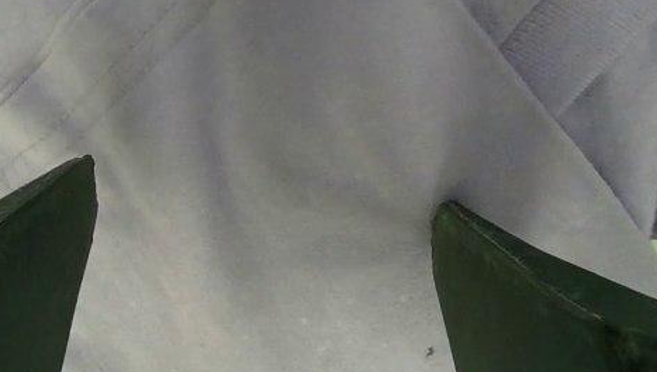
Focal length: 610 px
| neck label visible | No |
